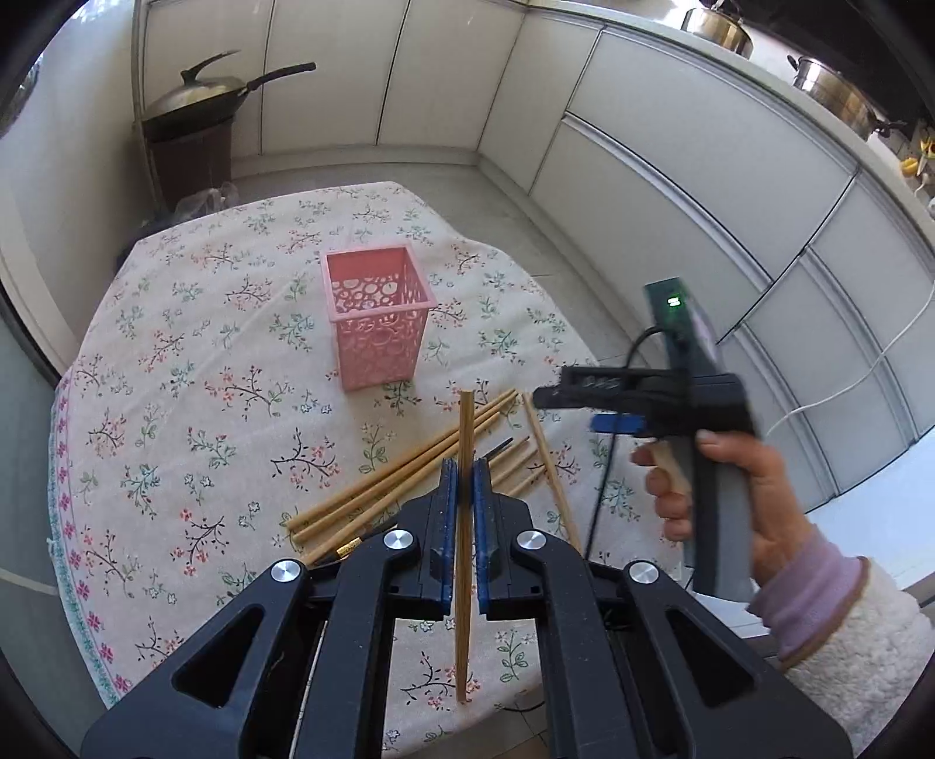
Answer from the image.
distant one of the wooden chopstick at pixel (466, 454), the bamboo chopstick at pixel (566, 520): the bamboo chopstick
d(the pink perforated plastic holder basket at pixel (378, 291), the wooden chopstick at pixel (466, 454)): 21.0 cm
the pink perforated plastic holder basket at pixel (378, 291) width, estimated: 7.3 cm
